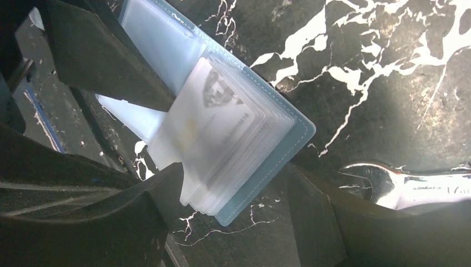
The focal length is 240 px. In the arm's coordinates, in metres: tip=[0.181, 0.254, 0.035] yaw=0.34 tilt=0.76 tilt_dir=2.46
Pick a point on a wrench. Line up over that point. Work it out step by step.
Wrench: at (402, 190)
Spot straight below the gripper: (225, 163)
Offset right in the picture ≈ 0.097 m
Offset up in the picture ≈ -0.005 m
Picture right, in the arm's axes = (cos(yaw), sin(yaw)) = (cos(0.34), sin(0.34)) = (0.943, 0.333)
Picture up, in the arm's axes = (-sin(yaw), cos(yaw)) = (-0.333, 0.943)
Move = offset right × picture right + offset up × picture up = 0.097 × (0.943, 0.333) + (-0.005) × (-0.333, 0.943) = (0.093, 0.028) m
Goal = tip + move = (0.181, 0.254) + (0.093, 0.028) = (0.274, 0.282) m
Length of the move = √(0.093² + 0.028²) = 0.097 m
Lined up before the move (within 0.02 m)? 0.097 ≥ 0.02, so no
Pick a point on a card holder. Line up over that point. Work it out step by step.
Card holder: at (172, 43)
Spot straight below the gripper: (225, 163)
Offset right in the picture ≈ -0.044 m
Offset up in the picture ≈ 0.075 m
Picture right, in the arm's axes = (cos(yaw), sin(yaw)) = (cos(0.34), sin(0.34)) = (0.943, 0.333)
Picture up, in the arm's axes = (-sin(yaw), cos(yaw)) = (-0.333, 0.943)
Move = offset right × picture right + offset up × picture up = -0.044 × (0.943, 0.333) + 0.075 × (-0.333, 0.943) = (-0.066, 0.056) m
Goal = tip + move = (0.181, 0.254) + (-0.066, 0.056) = (0.115, 0.310) m
Length of the move = √((-0.066)² + 0.056²) = 0.087 m
Lined up before the move (within 0.02 m)? 0.087 ≥ 0.02, so no
